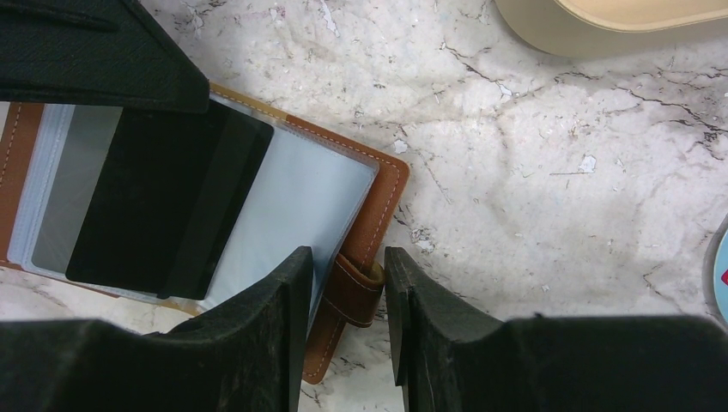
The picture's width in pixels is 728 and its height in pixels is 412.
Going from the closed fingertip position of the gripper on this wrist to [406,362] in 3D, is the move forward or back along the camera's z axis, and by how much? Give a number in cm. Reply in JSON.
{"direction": "back", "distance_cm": 4.7}

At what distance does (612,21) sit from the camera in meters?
0.112

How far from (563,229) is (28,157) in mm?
224

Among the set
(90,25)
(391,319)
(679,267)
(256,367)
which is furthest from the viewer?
(679,267)

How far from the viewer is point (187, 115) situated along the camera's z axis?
139 millimetres

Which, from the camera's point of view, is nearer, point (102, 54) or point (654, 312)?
point (102, 54)

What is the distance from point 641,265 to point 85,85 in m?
0.228

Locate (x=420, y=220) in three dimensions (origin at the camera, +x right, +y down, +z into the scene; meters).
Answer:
(0.024, 0.005, 0.167)

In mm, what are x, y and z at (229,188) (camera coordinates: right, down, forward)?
(-56, -8, 151)

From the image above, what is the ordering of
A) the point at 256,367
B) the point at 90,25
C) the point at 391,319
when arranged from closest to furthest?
the point at 256,367 → the point at 90,25 → the point at 391,319

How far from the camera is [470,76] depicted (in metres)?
0.158

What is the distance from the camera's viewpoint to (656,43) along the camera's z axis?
0.449ft

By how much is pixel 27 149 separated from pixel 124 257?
2.24 inches

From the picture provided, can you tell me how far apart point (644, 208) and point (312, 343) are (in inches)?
6.21

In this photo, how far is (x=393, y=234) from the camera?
0.552 feet

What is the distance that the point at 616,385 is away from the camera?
0.030 meters

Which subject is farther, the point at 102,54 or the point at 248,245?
the point at 248,245

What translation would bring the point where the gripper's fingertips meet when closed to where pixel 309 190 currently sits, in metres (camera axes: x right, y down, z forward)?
(-0.016, -0.026, 0.000)

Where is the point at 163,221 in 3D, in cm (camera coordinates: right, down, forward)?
(-8.0, 0.5, 14.5)

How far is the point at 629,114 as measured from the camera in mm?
158

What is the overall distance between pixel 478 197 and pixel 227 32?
0.130 metres

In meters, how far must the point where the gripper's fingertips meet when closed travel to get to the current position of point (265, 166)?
0.050

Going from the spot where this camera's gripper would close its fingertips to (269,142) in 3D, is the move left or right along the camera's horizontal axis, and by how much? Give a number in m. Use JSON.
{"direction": "left", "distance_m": 0.033}

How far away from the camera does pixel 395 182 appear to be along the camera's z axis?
14.7 cm

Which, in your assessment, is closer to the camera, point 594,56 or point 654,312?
point 594,56

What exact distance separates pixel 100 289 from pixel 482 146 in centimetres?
18.2

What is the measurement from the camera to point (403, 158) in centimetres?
16.3
